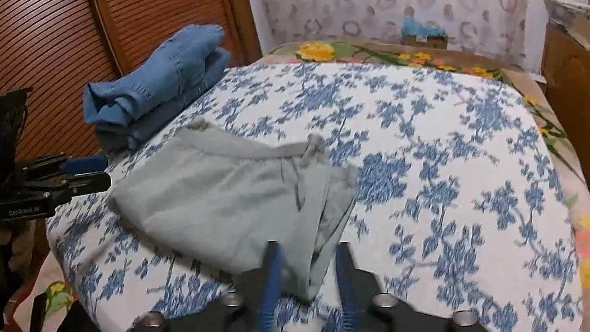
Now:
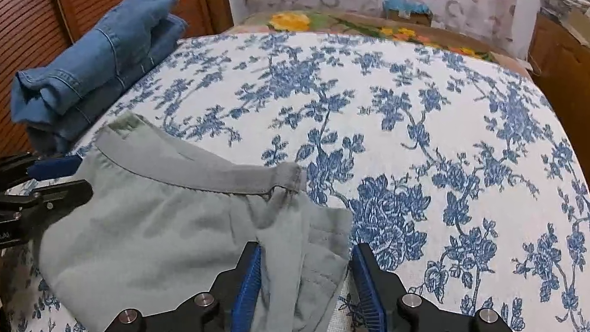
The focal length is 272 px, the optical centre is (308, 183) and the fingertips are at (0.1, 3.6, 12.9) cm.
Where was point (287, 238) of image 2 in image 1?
[317, 177]
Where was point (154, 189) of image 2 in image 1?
[227, 162]
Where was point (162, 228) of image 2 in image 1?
[233, 183]
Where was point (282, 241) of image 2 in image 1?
[313, 177]
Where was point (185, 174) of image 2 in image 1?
[251, 151]
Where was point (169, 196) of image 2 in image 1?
[238, 165]
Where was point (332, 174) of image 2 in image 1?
[347, 153]
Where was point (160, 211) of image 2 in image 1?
[232, 174]
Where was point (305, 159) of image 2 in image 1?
[329, 146]
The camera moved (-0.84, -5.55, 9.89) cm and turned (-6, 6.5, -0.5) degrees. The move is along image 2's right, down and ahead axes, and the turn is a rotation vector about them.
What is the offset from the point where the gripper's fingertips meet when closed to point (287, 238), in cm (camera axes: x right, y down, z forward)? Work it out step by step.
In image 1: (317, 177)
Lens distortion: small
Without the rotation = (317, 177) rotated by (6, -6.5, 0.5) degrees = (286, 148)
Disparity in y = 148 - 238 = -90 px
Pixels from centre = 148 - 183 = -35 px
Depth = (focal length · move down - pixels from centre · move ahead) / disparity = (272 · (-5.55) - (-35) · 9.89) / (-90) = (-1509.6 - (-346.15)) / (-90) = -1163.45 / (-90) = 12.9 cm
Right of the camera = (x - centre x) · depth / focal length = (287 - 308) · 12.9 / 272 = -1.0 cm
Down from the camera = (y - centre y) · depth / focal length = (238 - 183) · 12.9 / 272 = 2.6 cm
From the fingertips = (right, down, depth) - fingertips = (-1.0, 2.6, 12.9) - (0.1, 3.6, 12.9) = (-1.1, -1.0, 0.0) cm
Between the fingers? yes
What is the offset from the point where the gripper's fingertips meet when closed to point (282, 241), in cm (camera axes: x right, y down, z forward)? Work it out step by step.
In image 1: (313, 177)
Lens distortion: small
Without the rotation = (313, 177) rotated by (6, -6.5, 0.5) degrees = (282, 148)
Disparity in y = 148 - 241 = -93 px
Pixels from centre = 148 - 183 = -35 px
Depth = (focal length · move down - pixels from centre · move ahead) / disparity = (272 · (-5.55) - (-35) · 9.89) / (-93) = (-1509.6 - (-346.15)) / (-93) = -1163.45 / (-93) = 12.5 cm
Right of the camera = (x - centre x) · depth / focal length = (282 - 308) · 12.5 / 272 = -1.2 cm
Down from the camera = (y - centre y) · depth / focal length = (241 - 183) · 12.5 / 272 = 2.7 cm
From the fingertips = (right, down, depth) - fingertips = (-1.2, 2.7, 12.5) - (0.1, 3.6, 12.9) = (-1.3, -0.9, -0.4) cm
Between the fingers? yes
